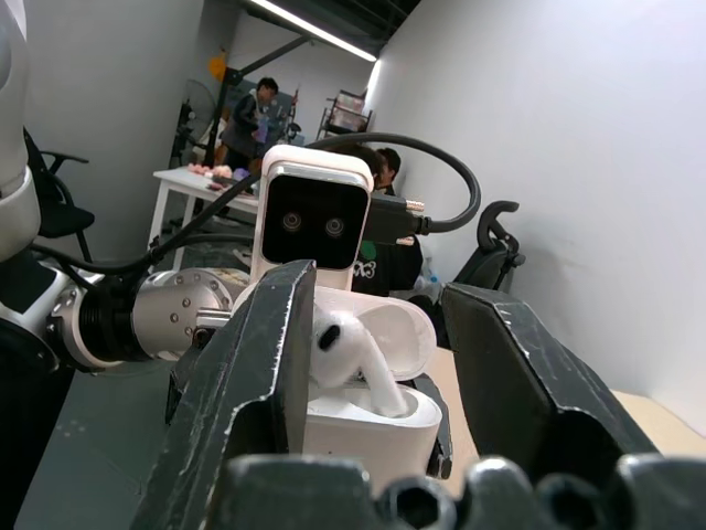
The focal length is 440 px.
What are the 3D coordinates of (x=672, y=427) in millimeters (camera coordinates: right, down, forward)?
(552, 282, 729)

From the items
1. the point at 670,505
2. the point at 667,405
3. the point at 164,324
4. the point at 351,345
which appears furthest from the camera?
the point at 667,405

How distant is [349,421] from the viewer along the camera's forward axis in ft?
0.353

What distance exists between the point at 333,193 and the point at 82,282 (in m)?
0.202

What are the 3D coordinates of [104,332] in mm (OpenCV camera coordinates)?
(-153, 45, 272)

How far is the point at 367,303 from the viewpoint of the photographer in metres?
0.134

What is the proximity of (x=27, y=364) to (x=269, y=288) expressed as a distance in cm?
27.3

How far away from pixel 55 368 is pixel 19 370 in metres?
0.021

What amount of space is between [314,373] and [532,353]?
0.189 feet

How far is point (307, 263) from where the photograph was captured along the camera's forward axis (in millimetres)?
93

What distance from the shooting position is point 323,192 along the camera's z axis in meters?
0.169

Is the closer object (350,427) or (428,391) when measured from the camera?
(350,427)

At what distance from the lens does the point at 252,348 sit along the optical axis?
6.4 centimetres

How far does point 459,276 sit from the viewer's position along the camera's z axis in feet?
3.886

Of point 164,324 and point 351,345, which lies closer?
point 351,345

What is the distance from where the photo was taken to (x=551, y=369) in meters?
0.064

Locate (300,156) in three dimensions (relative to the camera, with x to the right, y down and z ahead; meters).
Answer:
(-0.018, -0.041, 0.171)

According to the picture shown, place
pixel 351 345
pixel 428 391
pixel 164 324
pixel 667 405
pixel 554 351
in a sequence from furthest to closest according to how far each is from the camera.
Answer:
pixel 667 405 → pixel 164 324 → pixel 428 391 → pixel 351 345 → pixel 554 351

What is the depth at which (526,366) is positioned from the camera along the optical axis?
0.212 ft

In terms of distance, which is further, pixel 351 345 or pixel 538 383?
pixel 351 345

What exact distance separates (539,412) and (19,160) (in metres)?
0.290

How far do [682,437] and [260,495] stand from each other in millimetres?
906

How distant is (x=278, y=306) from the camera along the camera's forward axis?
7.2 cm
